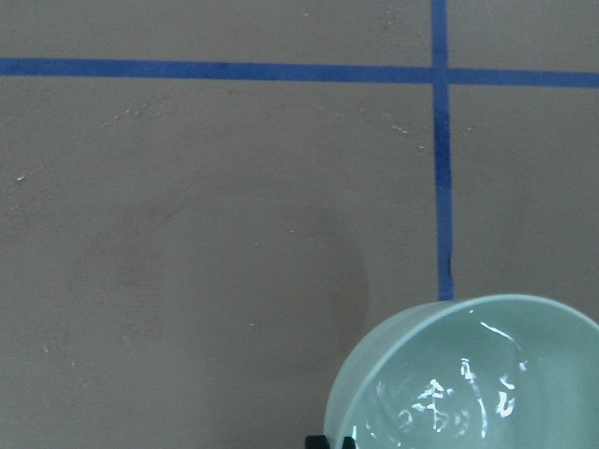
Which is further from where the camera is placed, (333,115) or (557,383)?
(333,115)

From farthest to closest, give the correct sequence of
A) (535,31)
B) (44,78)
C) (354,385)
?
(535,31), (44,78), (354,385)

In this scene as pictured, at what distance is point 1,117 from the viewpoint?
24.3cm

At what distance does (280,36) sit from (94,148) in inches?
4.99

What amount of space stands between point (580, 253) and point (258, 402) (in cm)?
22.6

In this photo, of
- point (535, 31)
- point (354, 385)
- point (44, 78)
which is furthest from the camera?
point (535, 31)

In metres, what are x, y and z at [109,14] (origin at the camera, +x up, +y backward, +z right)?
(0.122, -0.249, -0.109)

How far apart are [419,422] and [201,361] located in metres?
0.127

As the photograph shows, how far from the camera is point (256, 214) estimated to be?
0.851 feet

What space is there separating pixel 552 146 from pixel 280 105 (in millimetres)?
176

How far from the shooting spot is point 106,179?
0.820ft

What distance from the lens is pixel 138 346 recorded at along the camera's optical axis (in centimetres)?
25.3

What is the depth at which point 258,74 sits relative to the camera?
10.16 inches

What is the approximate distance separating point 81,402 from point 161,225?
0.112 metres

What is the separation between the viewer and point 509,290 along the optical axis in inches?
10.86

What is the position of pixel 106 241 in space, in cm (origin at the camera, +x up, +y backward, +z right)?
(-0.9, -25.1, -11.2)

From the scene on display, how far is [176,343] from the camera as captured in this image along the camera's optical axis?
0.838ft

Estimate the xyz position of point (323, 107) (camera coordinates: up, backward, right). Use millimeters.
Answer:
(72, -262, 14)

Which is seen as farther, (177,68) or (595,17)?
(595,17)

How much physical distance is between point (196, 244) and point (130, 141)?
0.231 ft

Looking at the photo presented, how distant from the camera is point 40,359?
248mm

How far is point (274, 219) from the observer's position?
0.261 meters
